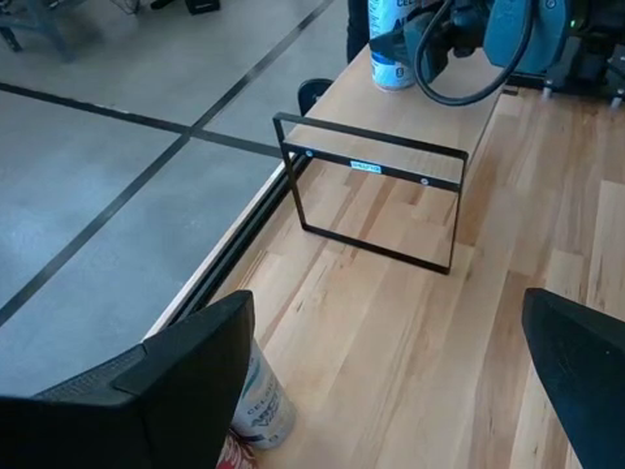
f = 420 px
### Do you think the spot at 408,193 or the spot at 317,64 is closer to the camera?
spot at 408,193

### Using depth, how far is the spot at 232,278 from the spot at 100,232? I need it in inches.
63.0

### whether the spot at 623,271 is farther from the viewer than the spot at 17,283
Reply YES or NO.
NO.

